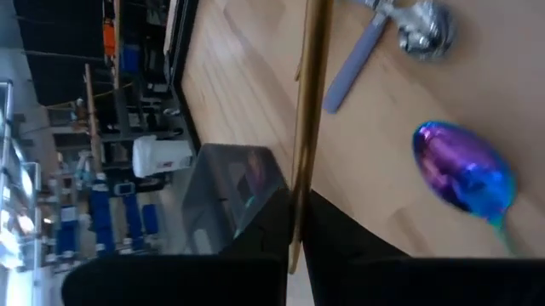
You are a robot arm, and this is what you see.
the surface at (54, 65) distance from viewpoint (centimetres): 378
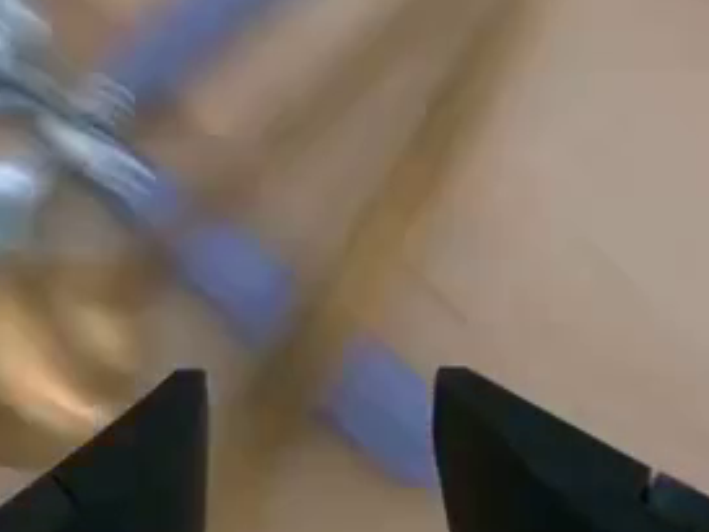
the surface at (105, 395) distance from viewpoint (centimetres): 16
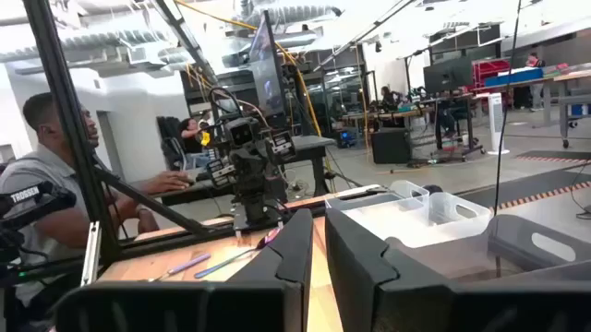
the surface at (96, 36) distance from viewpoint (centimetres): 402
